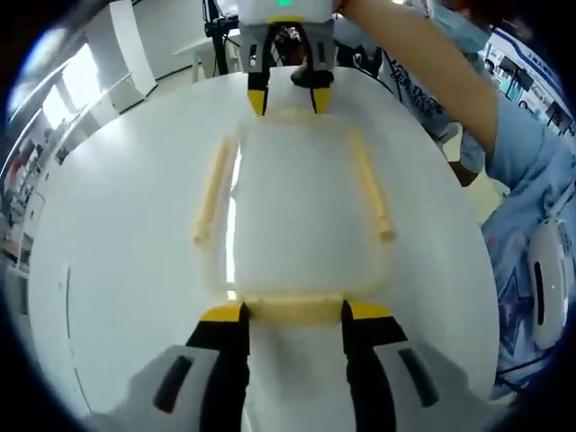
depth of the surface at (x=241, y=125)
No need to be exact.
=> 22 centimetres
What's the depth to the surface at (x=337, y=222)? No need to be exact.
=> 15 centimetres
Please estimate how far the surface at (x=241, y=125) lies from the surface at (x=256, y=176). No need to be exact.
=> 9 centimetres
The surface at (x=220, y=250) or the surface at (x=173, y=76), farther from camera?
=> the surface at (x=173, y=76)
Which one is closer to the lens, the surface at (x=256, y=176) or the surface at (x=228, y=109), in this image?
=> the surface at (x=256, y=176)
